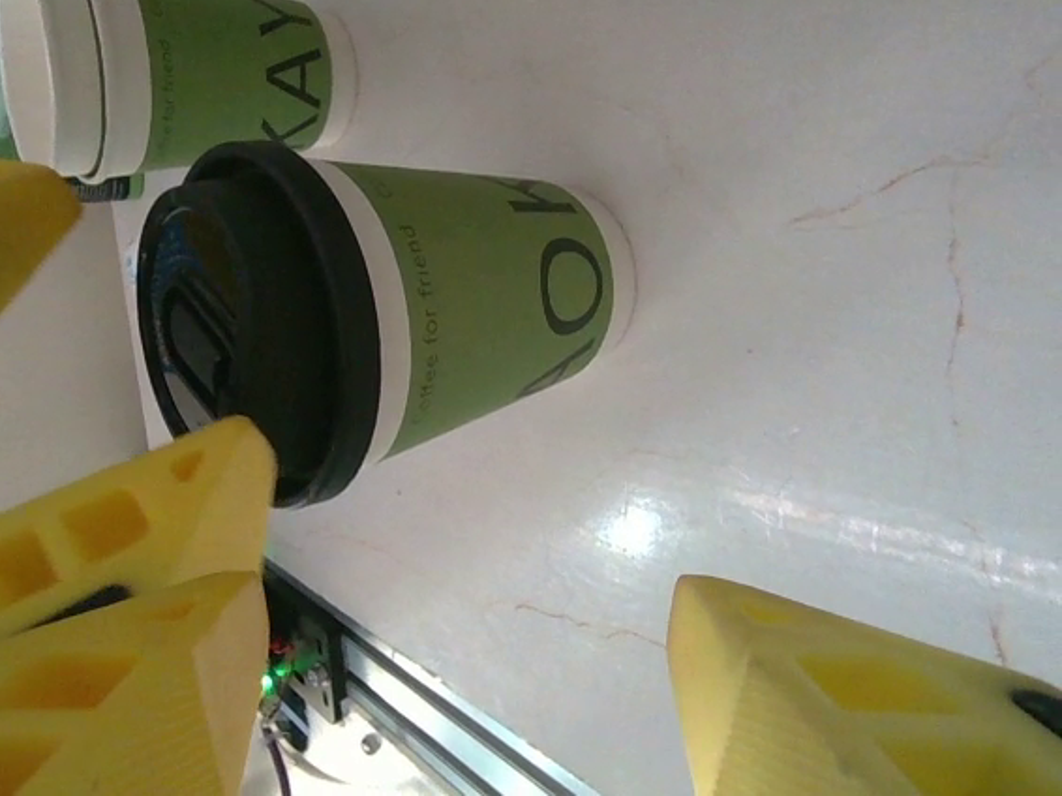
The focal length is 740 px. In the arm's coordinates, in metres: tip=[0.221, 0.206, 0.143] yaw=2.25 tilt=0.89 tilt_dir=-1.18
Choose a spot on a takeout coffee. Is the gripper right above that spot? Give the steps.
Takeout coffee: pixel (426, 336)
Going straight down, the gripper lands at: (891, 403)
Gap right in the picture: about -0.063 m
Gap up in the picture: about 0.019 m
Picture right, in the arm's axes = (cos(yaw), sin(yaw)) = (cos(2.25), sin(2.25)) = (-0.628, 0.778)
Picture up, in the arm's axes = (-sin(yaw), cos(yaw)) = (-0.778, -0.628)
Move = gap right * picture right + gap up * picture up = -0.063 * (-0.628, 0.778) + 0.019 * (-0.778, -0.628) = (0.025, -0.061) m
Target = tip + move = (0.221, 0.206) + (0.025, -0.061) = (0.246, 0.145) m
Length of the move = sqrt(0.025^2 + (-0.061)^2) = 0.066 m
Lined up (within 0.02 m)? 0.066 >= 0.02, so no
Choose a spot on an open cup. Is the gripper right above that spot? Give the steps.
Open cup: pixel (182, 74)
Going straight down, the gripper lands at: (891, 403)
Gap right in the picture: about -0.223 m
Gap up in the picture: about 0.087 m
Picture right, in the arm's axes = (cos(yaw), sin(yaw)) = (cos(2.25), sin(2.25)) = (-0.628, 0.778)
Picture up, in the arm's axes = (-sin(yaw), cos(yaw)) = (-0.778, -0.628)
Move = gap right * picture right + gap up * picture up = -0.223 * (-0.628, 0.778) + 0.087 * (-0.778, -0.628) = (0.072, -0.228) m
Target = tip + move = (0.221, 0.206) + (0.072, -0.228) = (0.293, -0.022) m
Length of the move = sqrt(0.072^2 + (-0.228)^2) = 0.239 m
Lined up (within 0.02 m)? 0.239 >= 0.02, so no
